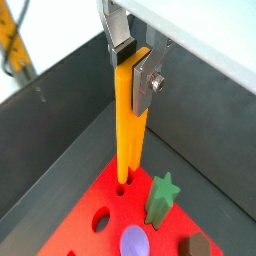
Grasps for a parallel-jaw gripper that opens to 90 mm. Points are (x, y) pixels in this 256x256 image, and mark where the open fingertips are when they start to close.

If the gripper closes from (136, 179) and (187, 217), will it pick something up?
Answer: Yes

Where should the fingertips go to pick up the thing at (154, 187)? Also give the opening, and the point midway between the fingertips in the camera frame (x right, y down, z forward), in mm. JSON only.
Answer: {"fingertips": [[144, 183], [178, 213]], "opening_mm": 56, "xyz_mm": [52, 76, 227]}

